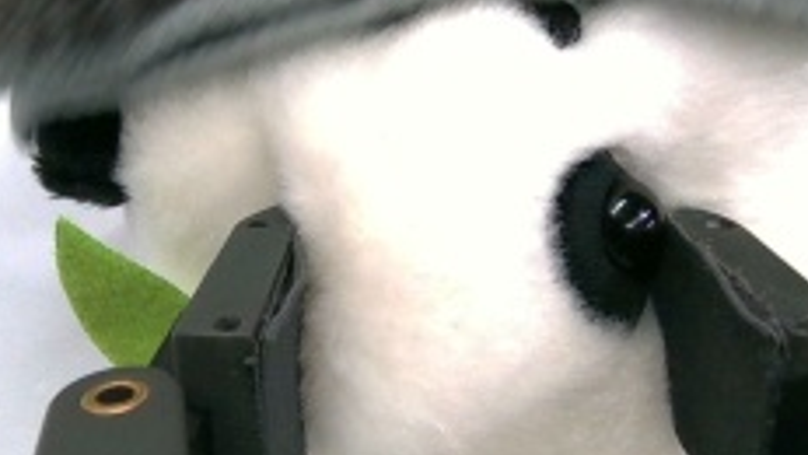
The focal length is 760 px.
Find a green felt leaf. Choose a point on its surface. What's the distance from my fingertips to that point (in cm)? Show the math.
Where the fingertips would meet: at (481, 274), depth ≈ 11.4 cm
Green felt leaf: at (124, 299), depth ≈ 11.7 cm
Forward = object depth - fingertip depth = 11.7 - 11.4 = 0.3 cm
Right of the fingertips ≈ -5.5 cm
Down from the fingertips ≈ 0.4 cm
Distance = sqrt(forward^2 + right^2 + down^2) = sqrt(0.3^2 + (-5.5)^2 + 0.4^2) = 5.5 cm
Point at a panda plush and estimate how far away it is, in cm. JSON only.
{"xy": [393, 22], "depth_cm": 11.2}
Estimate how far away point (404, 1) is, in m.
0.111
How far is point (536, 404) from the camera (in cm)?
11.3
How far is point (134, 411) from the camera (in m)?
0.066
